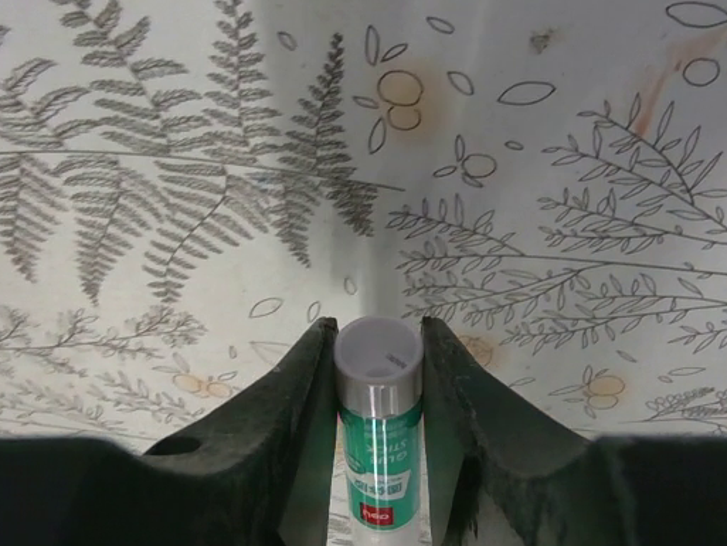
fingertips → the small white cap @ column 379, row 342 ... 20 millimeters
